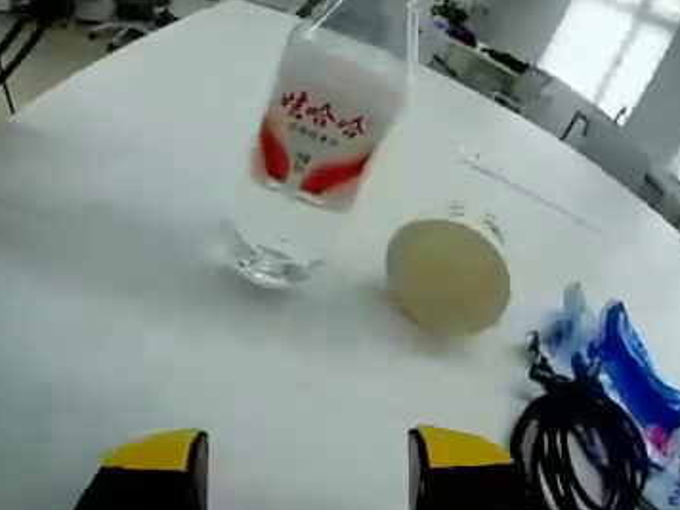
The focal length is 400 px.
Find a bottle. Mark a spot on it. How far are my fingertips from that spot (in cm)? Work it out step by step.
Where the fingertips would meet: pixel (299, 411), depth ≈ 12.4 cm
Bottle: pixel (340, 88), depth ≈ 13.8 cm
Ahead = object depth - fingertip depth = 13.8 - 12.4 = 1.4 cm
Right of the fingertips ≈ 1.5 cm
Down from the fingertips ≈ -11.2 cm
Straight-line distance = √(ahead² + right² + down²) = √(1.4² + 1.5² + (-11.2)²) = 11.4 cm
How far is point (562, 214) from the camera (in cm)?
49.7
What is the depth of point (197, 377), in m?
0.16
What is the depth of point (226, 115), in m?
0.35
